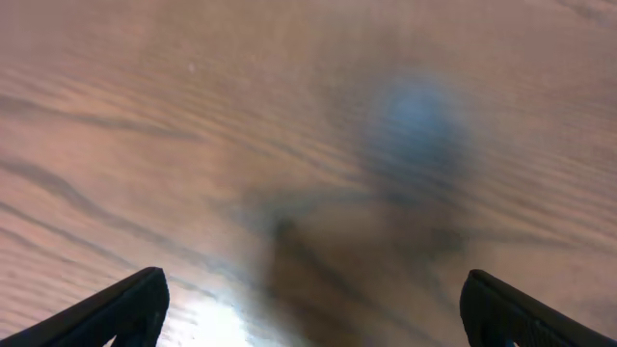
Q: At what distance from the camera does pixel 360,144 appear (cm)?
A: 20.6 cm
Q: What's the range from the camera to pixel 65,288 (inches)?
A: 7.0 in
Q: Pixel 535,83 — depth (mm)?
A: 221 mm
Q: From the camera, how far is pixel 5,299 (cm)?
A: 17.7 cm
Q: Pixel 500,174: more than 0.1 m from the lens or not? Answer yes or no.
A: yes
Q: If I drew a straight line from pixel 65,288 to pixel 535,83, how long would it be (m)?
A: 0.332 m
